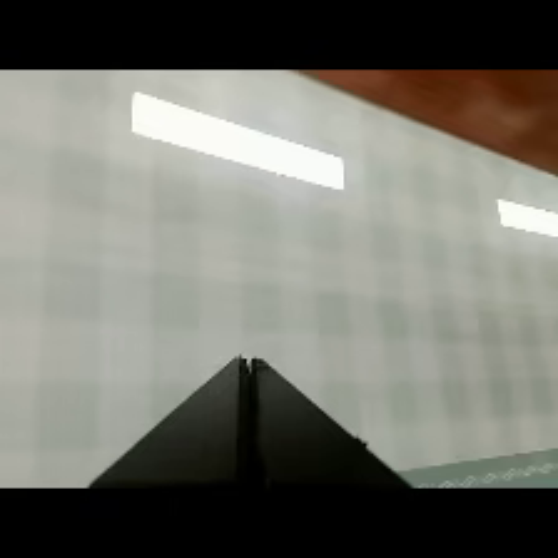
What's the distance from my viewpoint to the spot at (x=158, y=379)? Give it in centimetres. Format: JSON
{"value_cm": 41.4}

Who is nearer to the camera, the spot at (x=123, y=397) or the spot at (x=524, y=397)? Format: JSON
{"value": "spot at (x=123, y=397)"}

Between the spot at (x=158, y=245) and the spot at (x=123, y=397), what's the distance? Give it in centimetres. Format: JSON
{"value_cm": 11.4}

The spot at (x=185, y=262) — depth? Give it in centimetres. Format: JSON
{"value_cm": 44.9}

